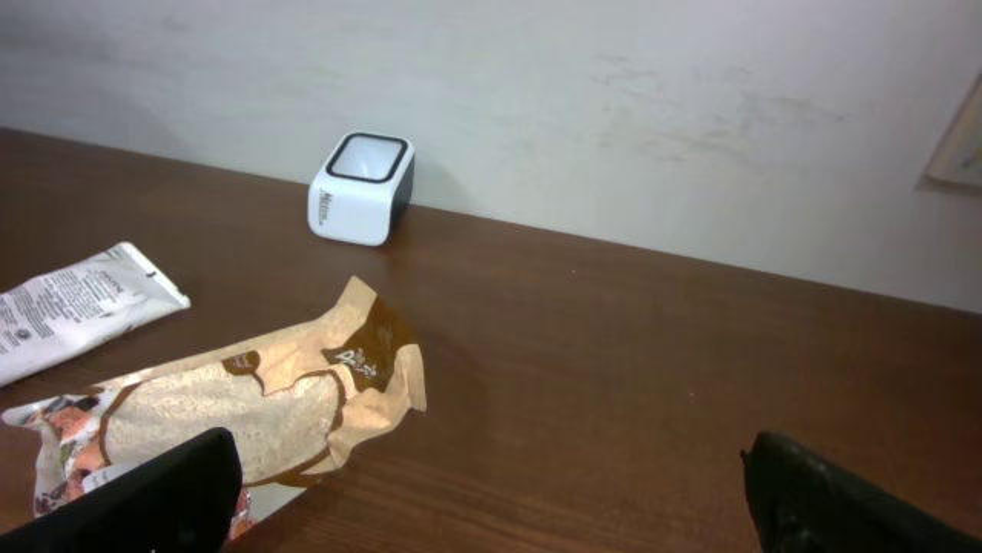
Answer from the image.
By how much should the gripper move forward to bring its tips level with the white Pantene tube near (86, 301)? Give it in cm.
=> 23.5 cm
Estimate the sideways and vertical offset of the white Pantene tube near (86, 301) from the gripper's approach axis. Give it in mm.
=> Left: 285 mm, then down: 91 mm
